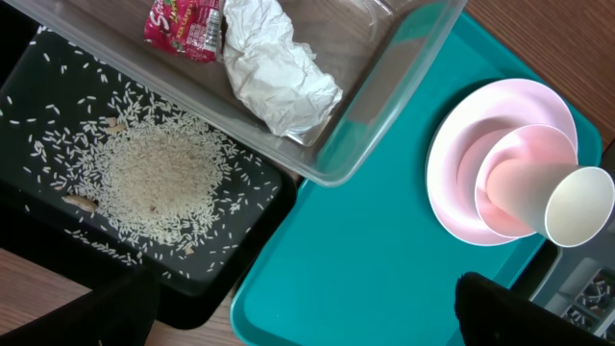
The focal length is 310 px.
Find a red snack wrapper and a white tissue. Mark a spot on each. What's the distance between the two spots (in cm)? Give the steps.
Red snack wrapper: at (183, 25), depth ≈ 25.7 cm
White tissue: at (291, 94), depth ≈ 25.8 cm
Difference across the image ≈ 10.7 cm
Depth difference = 25.8 − 25.7 = 0.1 cm
Total distance = √(difference across the image² + depth difference²) = √(10.7² + 0.1²) = 10.7 cm
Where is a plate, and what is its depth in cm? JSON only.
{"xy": [515, 102], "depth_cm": 32.9}
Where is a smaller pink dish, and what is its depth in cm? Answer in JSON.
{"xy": [536, 143], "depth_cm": 33.2}
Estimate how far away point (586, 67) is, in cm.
35.3
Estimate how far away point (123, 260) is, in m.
0.312
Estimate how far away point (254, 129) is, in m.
0.263
